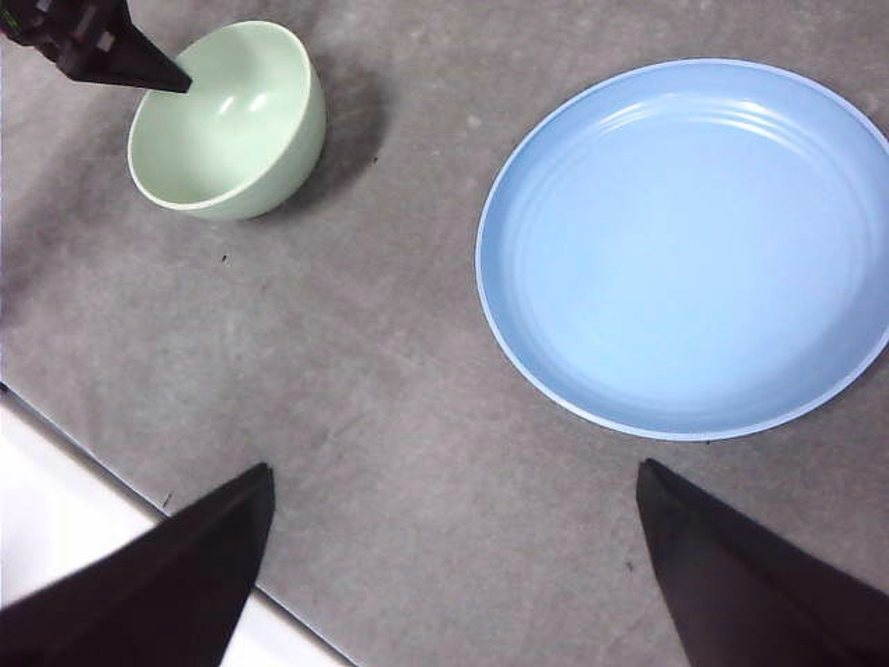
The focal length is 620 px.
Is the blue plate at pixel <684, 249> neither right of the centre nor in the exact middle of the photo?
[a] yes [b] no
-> [b]
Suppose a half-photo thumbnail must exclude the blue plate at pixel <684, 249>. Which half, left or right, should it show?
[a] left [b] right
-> [a]
